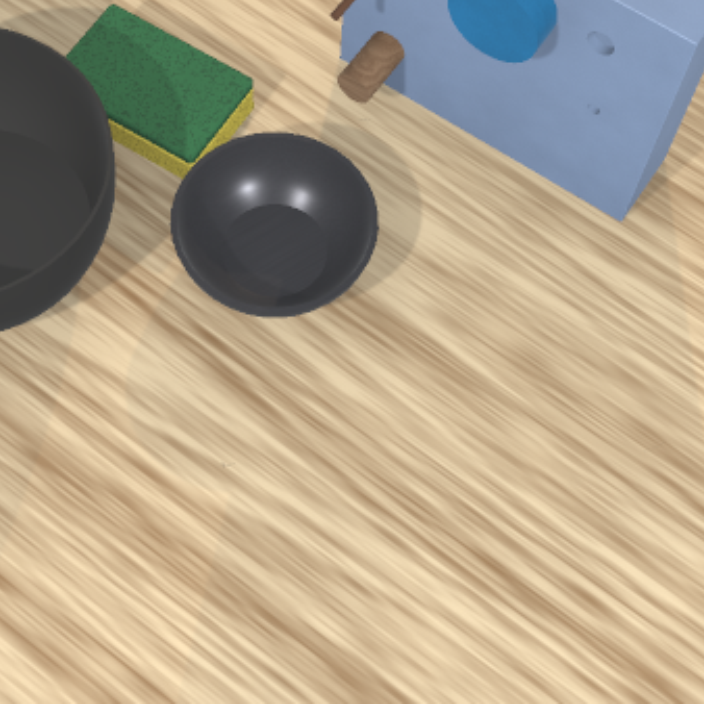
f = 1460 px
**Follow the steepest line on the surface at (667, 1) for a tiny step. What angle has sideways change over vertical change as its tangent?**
approx. 90°

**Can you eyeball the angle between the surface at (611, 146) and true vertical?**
approx. 0°

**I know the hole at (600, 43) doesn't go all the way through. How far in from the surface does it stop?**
approx. 0.6 cm

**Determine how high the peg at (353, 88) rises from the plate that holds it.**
approx. 3.2 cm

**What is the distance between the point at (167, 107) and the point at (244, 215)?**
approx. 6.6 cm

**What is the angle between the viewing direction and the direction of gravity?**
approx. 25°

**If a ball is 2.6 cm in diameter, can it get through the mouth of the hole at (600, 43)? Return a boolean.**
false

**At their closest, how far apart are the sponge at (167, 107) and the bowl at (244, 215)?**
approx. 0.8 cm

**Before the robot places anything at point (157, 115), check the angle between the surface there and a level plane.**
approx. 0°

